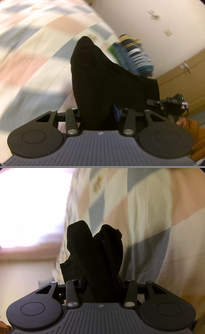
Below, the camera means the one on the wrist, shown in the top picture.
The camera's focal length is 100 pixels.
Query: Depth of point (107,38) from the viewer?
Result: About 0.565 metres from the camera.
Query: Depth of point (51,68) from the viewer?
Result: About 0.267 metres from the camera.
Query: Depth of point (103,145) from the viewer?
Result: About 0.050 metres from the camera.
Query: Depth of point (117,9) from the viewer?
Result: About 1.233 metres from the camera.
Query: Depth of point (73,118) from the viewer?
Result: About 0.082 metres from the camera.
